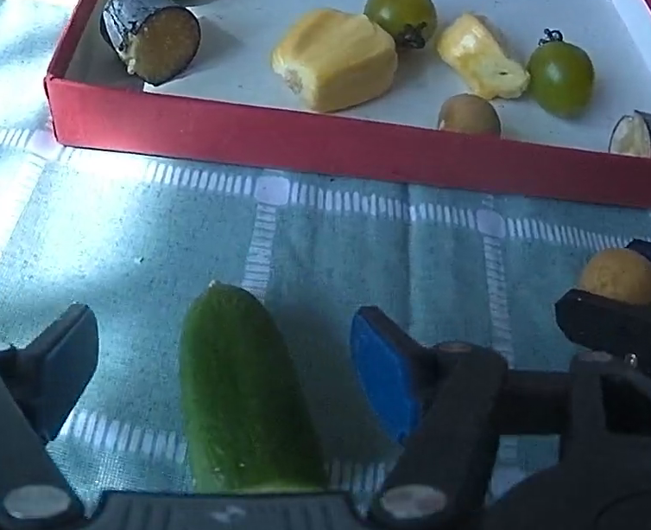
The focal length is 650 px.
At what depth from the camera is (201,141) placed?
0.23 metres

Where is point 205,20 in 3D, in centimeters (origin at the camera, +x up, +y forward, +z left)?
(11.8, 29.3, 5.7)

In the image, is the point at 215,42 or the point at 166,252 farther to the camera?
the point at 215,42

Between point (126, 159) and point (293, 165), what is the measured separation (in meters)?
0.07

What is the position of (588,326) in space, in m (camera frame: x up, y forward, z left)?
(-0.022, 0.198, -0.086)

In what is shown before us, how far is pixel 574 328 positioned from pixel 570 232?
0.223 ft

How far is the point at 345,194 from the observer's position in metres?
0.25

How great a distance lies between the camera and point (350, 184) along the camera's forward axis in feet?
0.83

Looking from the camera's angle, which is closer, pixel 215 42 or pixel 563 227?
pixel 563 227

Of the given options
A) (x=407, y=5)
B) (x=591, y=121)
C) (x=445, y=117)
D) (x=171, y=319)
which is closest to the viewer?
(x=171, y=319)

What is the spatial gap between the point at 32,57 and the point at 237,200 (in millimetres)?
122

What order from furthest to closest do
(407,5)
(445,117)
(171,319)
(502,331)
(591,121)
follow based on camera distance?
1. (591,121)
2. (407,5)
3. (445,117)
4. (502,331)
5. (171,319)

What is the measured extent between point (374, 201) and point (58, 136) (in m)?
0.13

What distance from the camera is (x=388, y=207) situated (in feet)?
0.82

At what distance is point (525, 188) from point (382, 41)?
87 mm

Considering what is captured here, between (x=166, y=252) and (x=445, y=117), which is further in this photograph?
(x=445, y=117)

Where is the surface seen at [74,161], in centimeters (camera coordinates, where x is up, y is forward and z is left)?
(3.9, 23.1, 9.6)

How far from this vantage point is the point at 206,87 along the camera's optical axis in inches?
10.44

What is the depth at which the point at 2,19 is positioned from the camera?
0.893 ft

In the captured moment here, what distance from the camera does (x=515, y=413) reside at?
0.09 metres

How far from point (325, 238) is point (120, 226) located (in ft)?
0.24

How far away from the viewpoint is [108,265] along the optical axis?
0.693 feet

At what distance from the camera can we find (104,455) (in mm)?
173
